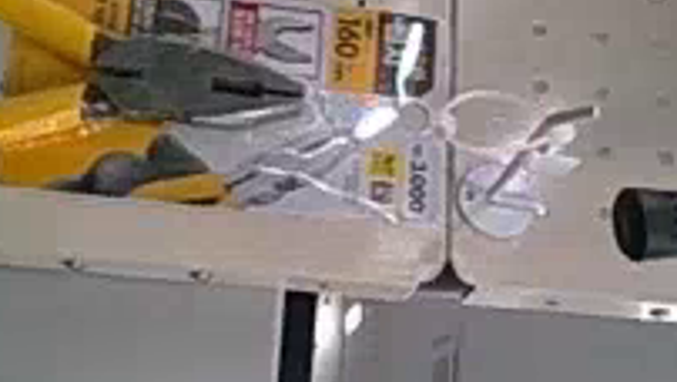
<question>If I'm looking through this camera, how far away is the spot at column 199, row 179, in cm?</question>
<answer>About 21.6 centimeters.</answer>
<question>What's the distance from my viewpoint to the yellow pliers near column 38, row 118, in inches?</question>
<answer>About 8.1 inches.</answer>
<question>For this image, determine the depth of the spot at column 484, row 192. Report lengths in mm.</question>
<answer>About 306 millimeters.</answer>
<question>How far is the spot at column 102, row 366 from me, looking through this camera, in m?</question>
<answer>About 0.294 meters.</answer>
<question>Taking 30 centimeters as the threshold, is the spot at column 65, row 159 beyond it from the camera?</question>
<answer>No.</answer>
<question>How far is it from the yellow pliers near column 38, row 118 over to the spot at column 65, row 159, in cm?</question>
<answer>About 1.4 centimeters.</answer>
